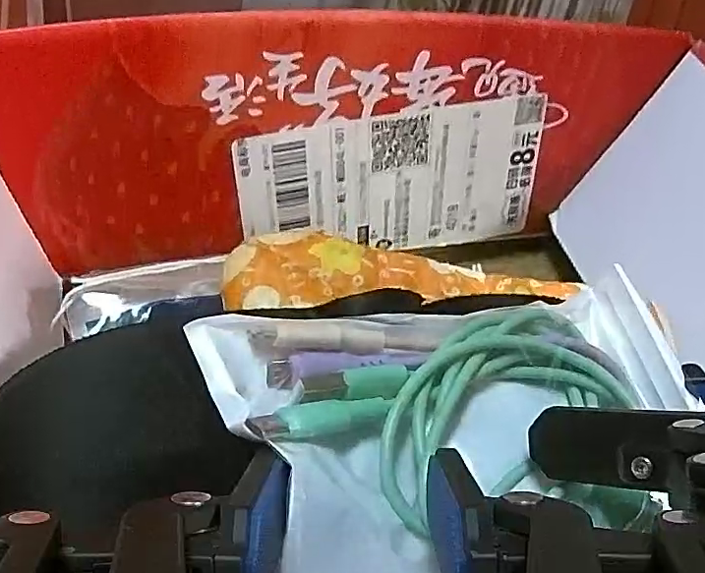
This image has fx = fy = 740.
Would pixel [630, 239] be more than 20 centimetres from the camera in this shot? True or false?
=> True.
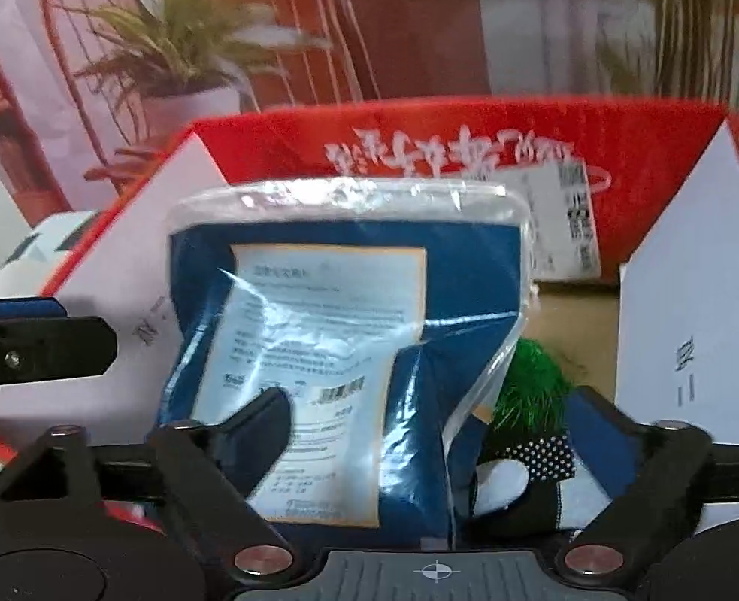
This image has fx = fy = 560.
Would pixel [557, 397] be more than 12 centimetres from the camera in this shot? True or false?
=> True.
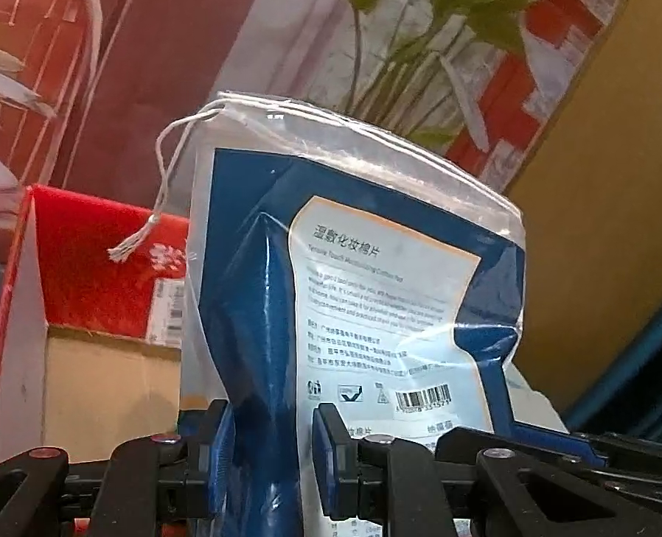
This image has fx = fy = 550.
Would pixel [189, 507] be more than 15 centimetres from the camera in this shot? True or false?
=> False.
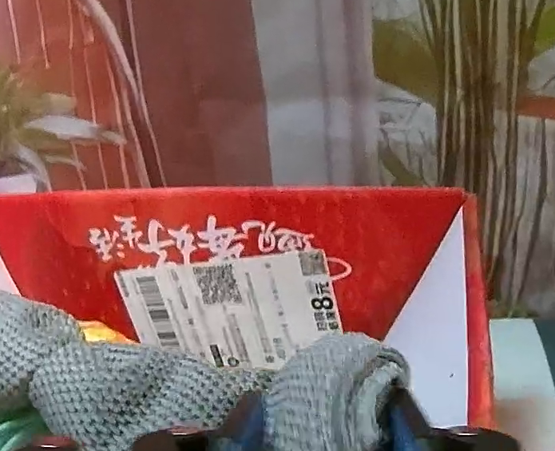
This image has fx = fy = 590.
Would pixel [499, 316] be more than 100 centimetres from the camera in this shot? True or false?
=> False.
